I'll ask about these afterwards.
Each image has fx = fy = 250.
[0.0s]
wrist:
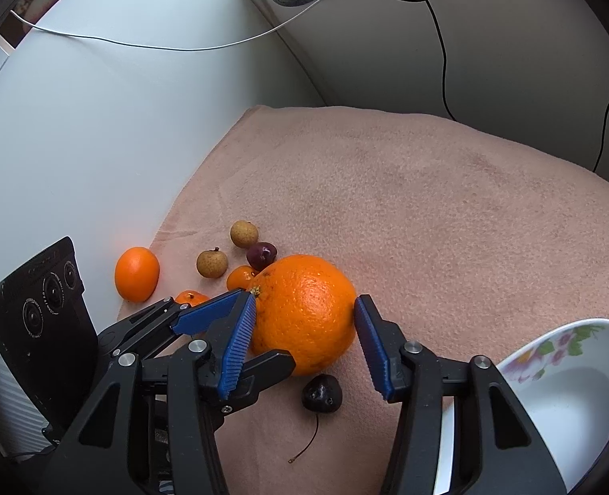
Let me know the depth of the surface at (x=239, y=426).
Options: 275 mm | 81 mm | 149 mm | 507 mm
149 mm
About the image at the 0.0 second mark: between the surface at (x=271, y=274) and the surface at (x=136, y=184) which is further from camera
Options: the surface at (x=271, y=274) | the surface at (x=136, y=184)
the surface at (x=136, y=184)
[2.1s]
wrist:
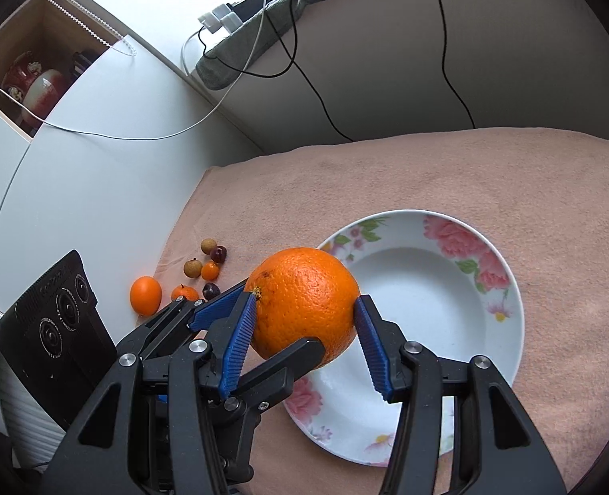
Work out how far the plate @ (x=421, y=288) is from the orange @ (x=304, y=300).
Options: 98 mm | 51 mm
98 mm
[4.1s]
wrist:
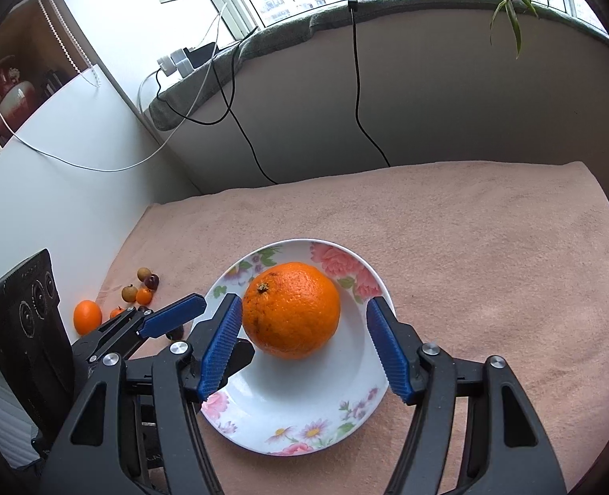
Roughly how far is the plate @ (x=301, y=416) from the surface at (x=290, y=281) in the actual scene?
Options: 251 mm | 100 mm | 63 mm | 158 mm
100 mm
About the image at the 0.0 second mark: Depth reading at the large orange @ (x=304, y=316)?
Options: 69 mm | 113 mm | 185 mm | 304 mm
113 mm
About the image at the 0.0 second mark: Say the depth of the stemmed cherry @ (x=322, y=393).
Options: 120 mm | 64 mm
120 mm
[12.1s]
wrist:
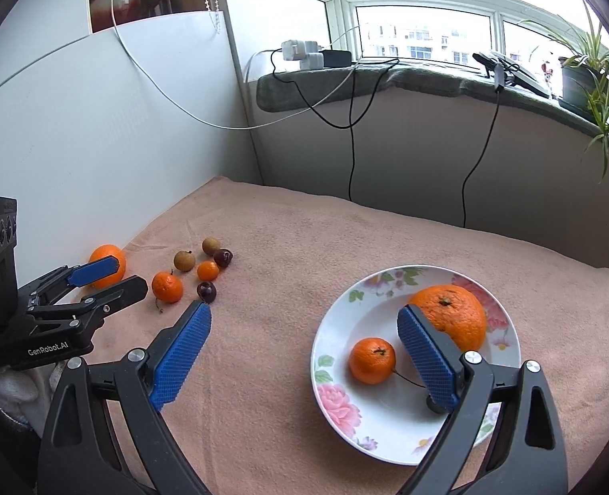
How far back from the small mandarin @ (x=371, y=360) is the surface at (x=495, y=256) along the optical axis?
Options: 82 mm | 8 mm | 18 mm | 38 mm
82 mm
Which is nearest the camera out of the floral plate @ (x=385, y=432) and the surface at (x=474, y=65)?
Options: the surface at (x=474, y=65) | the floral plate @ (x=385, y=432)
the floral plate @ (x=385, y=432)
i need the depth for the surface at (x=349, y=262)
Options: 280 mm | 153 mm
280 mm
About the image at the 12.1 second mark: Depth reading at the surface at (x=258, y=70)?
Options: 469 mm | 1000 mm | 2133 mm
469 mm
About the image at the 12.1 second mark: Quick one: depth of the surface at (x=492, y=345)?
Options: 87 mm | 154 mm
154 mm
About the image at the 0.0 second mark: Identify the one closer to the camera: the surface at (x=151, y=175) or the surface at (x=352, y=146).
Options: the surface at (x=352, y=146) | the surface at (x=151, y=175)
the surface at (x=352, y=146)
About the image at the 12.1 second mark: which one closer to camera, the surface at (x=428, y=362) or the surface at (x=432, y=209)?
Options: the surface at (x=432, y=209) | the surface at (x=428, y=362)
the surface at (x=428, y=362)
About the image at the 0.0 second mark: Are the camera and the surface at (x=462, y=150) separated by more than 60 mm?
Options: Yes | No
Yes
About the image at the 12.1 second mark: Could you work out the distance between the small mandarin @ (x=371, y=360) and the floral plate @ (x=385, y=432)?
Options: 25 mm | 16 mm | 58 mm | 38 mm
58 mm
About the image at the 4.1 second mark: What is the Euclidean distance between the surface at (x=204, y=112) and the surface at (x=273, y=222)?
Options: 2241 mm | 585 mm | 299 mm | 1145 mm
299 mm
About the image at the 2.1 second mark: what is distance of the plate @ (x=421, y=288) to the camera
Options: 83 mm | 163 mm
163 mm
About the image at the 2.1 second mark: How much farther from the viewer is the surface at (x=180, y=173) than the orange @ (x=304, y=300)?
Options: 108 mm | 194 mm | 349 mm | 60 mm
349 mm
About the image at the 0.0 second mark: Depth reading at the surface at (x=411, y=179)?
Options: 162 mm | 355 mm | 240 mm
162 mm
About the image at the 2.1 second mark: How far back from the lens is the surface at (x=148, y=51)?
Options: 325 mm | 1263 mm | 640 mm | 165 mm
325 mm
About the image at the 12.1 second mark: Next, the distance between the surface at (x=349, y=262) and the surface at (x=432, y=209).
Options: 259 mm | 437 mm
259 mm
